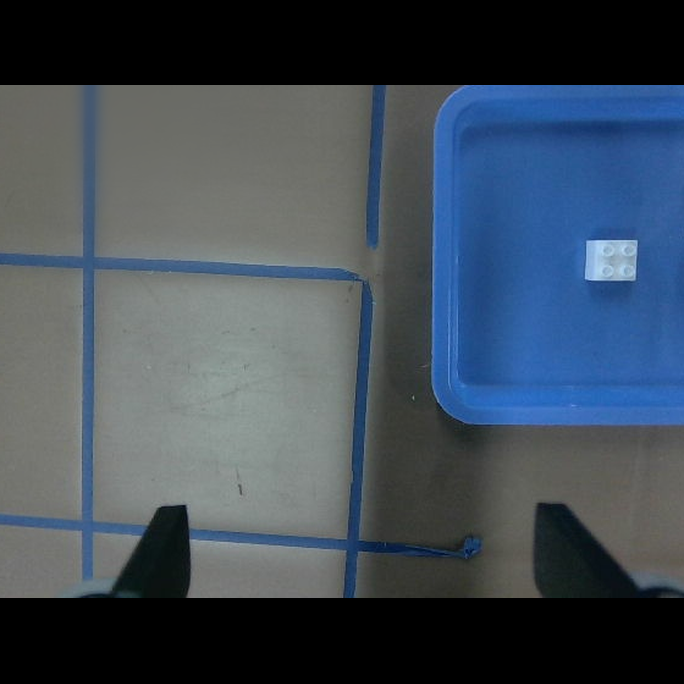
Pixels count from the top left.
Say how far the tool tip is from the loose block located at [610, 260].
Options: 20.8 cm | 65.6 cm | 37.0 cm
37.0 cm
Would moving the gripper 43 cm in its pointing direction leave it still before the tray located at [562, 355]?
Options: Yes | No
No
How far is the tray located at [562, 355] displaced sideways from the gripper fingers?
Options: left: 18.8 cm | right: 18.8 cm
right: 18.8 cm
